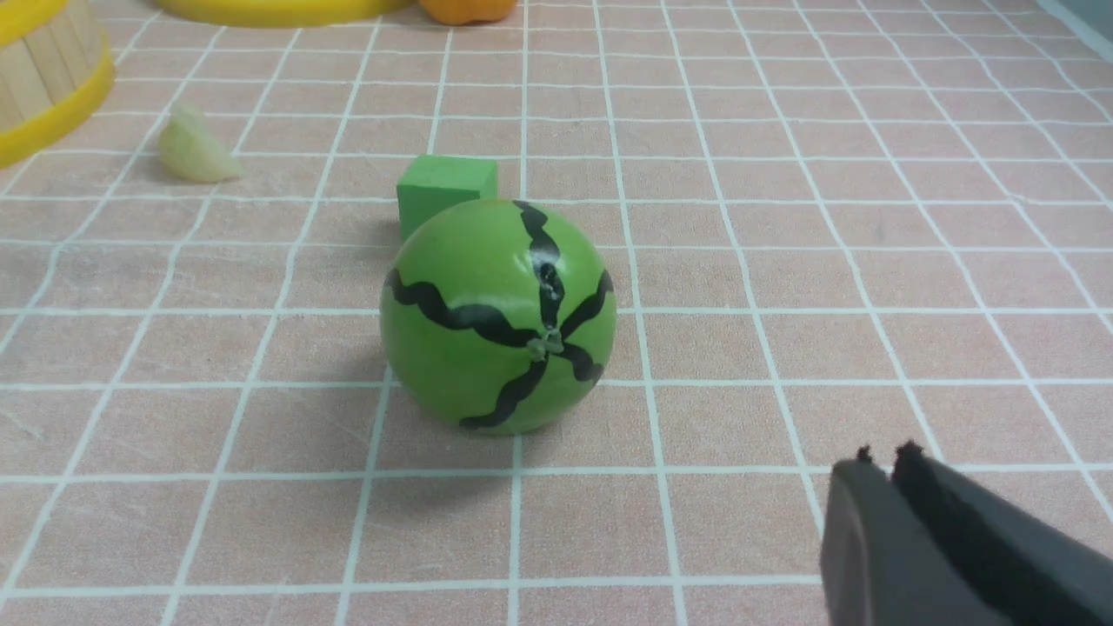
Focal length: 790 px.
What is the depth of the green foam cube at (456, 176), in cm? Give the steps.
Real size ≈ 4.5 cm
Edges: (397, 204), (492, 160)
Apparent size = √((492 − 397)² + (204 − 160)²) = 105 px
Depth = focal length × real size / apparent size = 790 × 4.5 / 105 = 33.9 cm
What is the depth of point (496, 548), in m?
0.245
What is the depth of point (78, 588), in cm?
23.4
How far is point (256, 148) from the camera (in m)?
0.413
